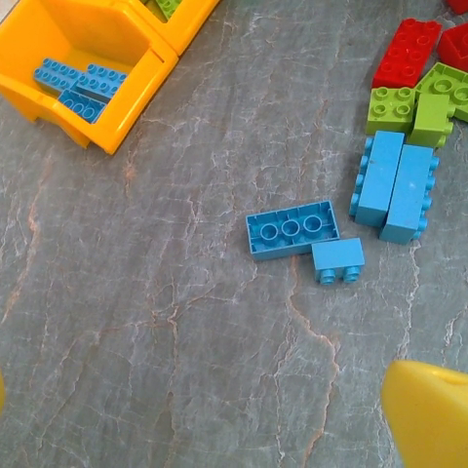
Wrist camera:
With the gripper as reference, the blue lego near 339,258 sits to the right.
From the fingertips, the distance to the blue brick near 283,233 comes to 8 inches.
Measured along the approach axis, the fingertips are short of the blue lego near 339,258 by 6 inches.
